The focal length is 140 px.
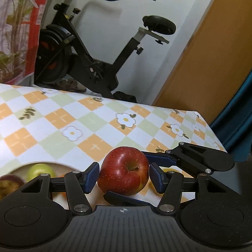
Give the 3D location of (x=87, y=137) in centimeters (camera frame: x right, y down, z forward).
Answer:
(-8.3, 2.5, 30.2)

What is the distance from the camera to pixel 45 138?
0.257 m

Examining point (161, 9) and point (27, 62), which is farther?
point (161, 9)

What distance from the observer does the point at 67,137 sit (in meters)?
0.283

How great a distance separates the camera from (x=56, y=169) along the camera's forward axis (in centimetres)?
20.3

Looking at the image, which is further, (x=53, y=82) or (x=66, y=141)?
(x=53, y=82)

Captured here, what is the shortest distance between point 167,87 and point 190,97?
0.403 ft

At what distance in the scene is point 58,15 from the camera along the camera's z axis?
70.8cm

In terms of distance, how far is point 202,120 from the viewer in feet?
2.001

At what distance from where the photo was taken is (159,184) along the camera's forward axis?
10.1 centimetres

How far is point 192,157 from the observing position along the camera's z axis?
192 millimetres

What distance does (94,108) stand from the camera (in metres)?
0.382

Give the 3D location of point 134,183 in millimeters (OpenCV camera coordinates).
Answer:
(8, 57, 135)

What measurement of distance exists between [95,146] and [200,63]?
53.3cm

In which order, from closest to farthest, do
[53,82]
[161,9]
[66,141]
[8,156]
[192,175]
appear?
[192,175] < [8,156] < [66,141] < [161,9] < [53,82]

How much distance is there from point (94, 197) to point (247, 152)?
62.7 centimetres

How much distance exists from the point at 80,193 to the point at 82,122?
0.272 meters

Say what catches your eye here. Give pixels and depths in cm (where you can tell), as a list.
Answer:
- wooden door (213,67): 50.6 cm
- checked tablecloth (68,120): 31.5 cm
- green fruit (39,171)
